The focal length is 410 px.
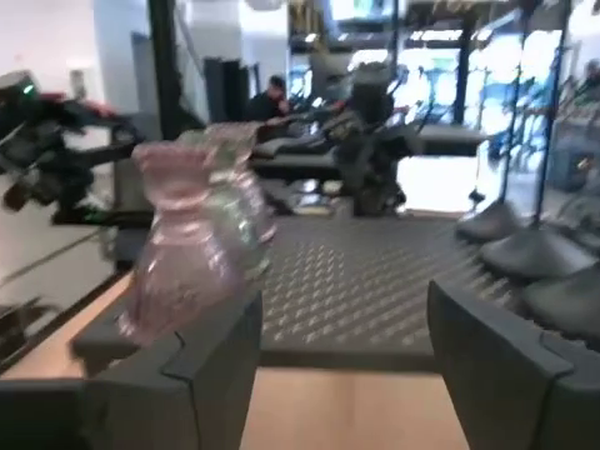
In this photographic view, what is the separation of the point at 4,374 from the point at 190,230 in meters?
0.329

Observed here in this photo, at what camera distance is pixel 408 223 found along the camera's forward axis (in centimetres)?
38.8

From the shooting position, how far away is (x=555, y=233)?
0.901 feet

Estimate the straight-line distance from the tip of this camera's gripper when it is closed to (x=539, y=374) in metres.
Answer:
0.053

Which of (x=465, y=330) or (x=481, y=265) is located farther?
(x=481, y=265)

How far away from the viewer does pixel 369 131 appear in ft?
2.026

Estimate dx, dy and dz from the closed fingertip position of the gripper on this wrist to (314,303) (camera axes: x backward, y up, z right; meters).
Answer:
(-0.139, -0.028, -0.004)

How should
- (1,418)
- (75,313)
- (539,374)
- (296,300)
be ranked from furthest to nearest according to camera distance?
(75,313) → (296,300) → (539,374) → (1,418)

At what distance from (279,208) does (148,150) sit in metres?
0.592

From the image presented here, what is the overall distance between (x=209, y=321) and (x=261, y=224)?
24.4cm

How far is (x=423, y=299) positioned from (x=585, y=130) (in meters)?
5.396

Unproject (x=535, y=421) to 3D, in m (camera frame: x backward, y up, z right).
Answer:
(-0.063, -0.031, 0.038)

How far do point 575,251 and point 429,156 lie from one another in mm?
970

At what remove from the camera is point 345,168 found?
575 millimetres

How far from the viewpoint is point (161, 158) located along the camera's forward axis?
197mm

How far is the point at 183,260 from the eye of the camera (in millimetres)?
206

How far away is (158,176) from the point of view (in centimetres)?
20.0

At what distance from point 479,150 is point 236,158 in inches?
40.71

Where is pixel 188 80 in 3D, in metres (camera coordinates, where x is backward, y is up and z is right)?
(-0.773, 0.274, -0.212)

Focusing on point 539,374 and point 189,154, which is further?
point 189,154

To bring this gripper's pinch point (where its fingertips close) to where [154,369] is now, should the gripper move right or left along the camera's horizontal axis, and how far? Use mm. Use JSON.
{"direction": "left", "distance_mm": 35}

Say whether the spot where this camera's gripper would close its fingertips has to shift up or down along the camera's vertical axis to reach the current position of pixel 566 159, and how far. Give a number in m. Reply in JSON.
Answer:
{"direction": "up", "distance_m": 0.793}

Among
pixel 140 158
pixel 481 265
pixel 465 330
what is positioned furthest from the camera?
pixel 481 265

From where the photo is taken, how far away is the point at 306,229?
0.379 meters

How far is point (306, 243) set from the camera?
1.127ft

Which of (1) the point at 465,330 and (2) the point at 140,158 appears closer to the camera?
(1) the point at 465,330

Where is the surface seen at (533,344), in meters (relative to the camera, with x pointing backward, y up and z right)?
(-0.068, -0.021, 0.040)
